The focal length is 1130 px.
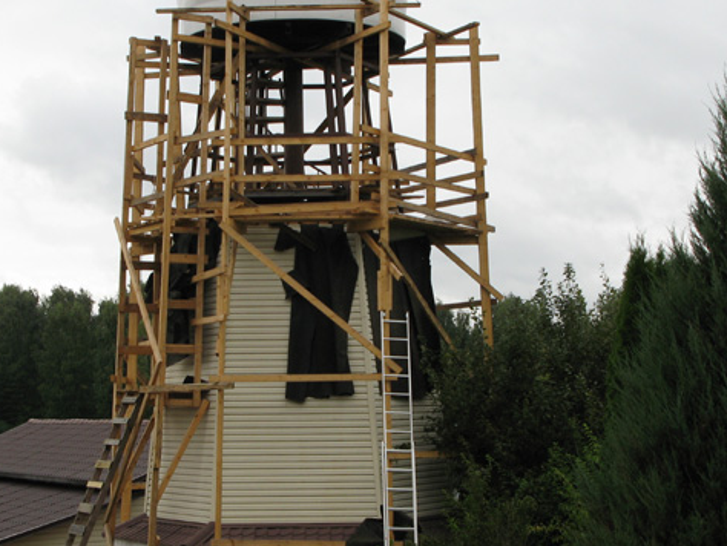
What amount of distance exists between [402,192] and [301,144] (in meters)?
1.93

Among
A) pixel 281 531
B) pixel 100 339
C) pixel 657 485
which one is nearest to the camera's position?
pixel 657 485

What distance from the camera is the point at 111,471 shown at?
17996mm

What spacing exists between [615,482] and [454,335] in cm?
1032

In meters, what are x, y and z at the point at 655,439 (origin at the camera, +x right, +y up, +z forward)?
(2.22, -1.27, 8.78)

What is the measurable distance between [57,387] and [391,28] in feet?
209

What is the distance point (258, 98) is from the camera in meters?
19.8

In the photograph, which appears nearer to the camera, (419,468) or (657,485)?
(657,485)

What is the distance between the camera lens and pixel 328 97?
19380mm

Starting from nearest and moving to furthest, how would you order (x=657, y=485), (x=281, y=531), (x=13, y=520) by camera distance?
(x=657, y=485)
(x=281, y=531)
(x=13, y=520)

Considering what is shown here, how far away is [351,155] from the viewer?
1731cm

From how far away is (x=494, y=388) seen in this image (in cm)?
1613

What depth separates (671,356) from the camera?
8.96 meters

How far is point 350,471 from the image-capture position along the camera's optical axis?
1722cm

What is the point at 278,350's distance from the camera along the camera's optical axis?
57.7 ft

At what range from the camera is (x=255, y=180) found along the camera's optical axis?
55.0 feet

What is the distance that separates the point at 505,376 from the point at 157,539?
5886 millimetres

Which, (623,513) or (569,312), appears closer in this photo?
(623,513)

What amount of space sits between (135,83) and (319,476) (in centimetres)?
727

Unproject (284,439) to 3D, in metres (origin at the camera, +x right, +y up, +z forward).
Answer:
(-1.21, -2.55, 17.25)

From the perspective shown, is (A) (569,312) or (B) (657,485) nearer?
(B) (657,485)

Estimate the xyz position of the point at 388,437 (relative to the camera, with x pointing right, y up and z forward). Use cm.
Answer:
(37, -242, 1666)

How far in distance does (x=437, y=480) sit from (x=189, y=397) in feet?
13.6
